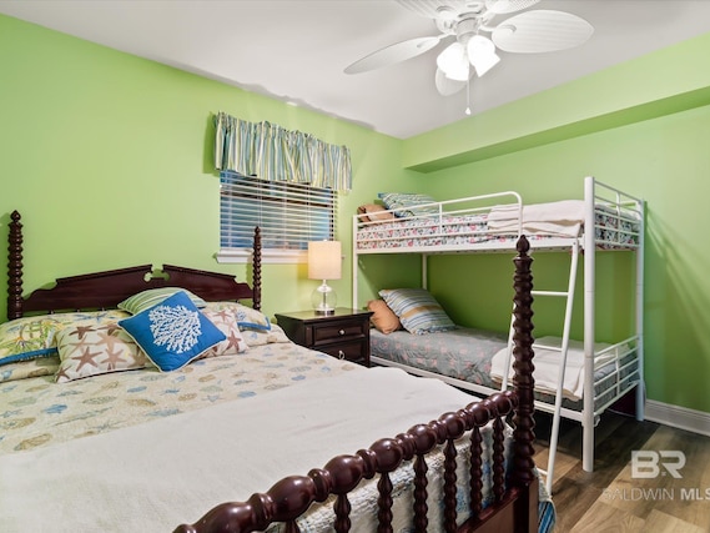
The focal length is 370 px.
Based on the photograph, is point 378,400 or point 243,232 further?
point 243,232

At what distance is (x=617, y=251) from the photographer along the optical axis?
9.19 ft

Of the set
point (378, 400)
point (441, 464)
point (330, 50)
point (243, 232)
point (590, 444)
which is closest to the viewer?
point (441, 464)

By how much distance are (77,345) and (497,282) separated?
3.12 meters

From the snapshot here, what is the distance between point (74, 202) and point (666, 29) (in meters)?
3.61

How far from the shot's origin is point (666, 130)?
2.60 metres

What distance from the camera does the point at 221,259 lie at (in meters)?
2.82

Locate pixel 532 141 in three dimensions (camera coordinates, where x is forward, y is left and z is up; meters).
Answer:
(3.14, -1.49, 1.05)

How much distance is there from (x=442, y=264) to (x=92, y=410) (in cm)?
329

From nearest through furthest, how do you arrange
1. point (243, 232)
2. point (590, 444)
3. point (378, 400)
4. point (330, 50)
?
point (378, 400) < point (590, 444) < point (330, 50) < point (243, 232)

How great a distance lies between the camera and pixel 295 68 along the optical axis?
2.58m

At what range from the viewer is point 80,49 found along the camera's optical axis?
2275 millimetres

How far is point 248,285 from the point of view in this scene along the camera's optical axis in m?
2.91

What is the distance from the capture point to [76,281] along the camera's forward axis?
2.21 meters

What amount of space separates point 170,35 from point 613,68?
2872 mm

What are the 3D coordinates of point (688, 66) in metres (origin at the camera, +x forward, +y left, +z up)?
(2.25, -2.01, 1.21)

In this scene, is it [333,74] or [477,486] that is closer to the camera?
[477,486]

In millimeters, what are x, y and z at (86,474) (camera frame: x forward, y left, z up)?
(810, 578, -449)

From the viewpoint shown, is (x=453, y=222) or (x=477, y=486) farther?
(x=453, y=222)

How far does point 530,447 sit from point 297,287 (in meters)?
2.32

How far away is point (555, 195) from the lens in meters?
3.13

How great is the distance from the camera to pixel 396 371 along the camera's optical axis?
1582mm

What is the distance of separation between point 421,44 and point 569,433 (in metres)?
2.52
